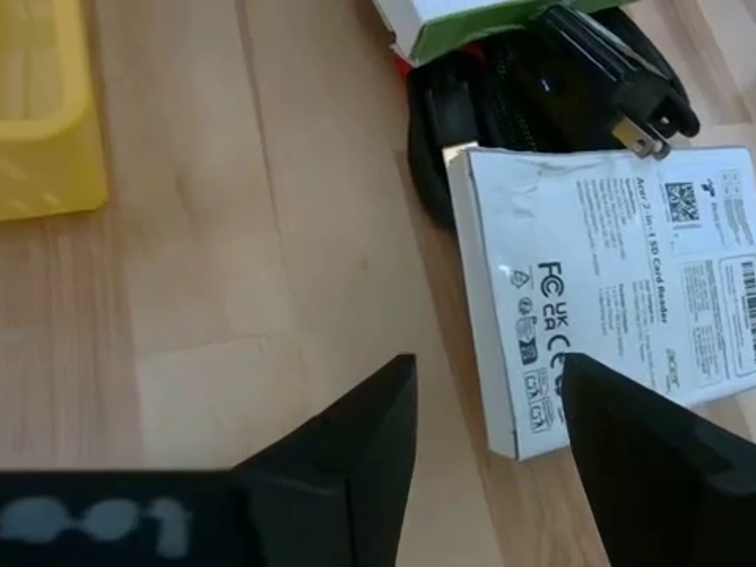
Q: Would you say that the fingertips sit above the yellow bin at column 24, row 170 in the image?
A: No.
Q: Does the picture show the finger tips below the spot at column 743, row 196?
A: Yes.
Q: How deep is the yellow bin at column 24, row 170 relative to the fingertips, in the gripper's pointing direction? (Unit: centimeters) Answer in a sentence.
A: Along where the gripper points, the separation between its tips and the yellow bin at column 24, row 170 is 1.4 centimeters.
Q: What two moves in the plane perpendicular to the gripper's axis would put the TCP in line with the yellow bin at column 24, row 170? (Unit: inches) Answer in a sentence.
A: The alignment correction needed for the yellow bin at column 24, row 170 in the gripper's frame is 4.0 inches left and 1.6 inches up.
